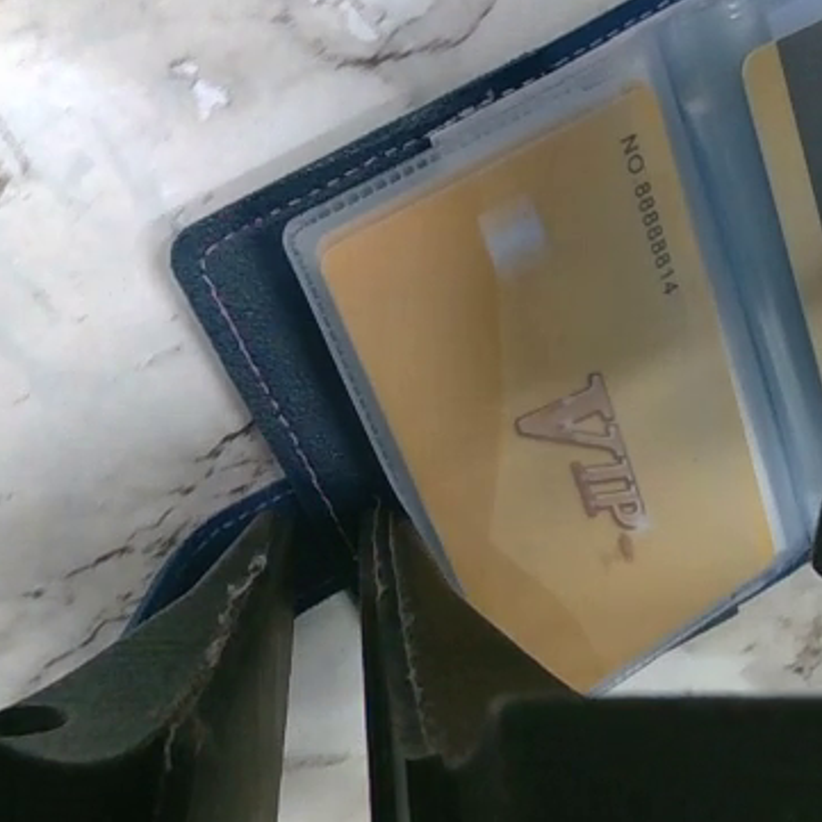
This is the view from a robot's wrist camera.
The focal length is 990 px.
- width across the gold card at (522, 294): 0.05 m.
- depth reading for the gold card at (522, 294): 0.14 m.
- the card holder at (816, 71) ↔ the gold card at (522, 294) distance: 0.06 m.
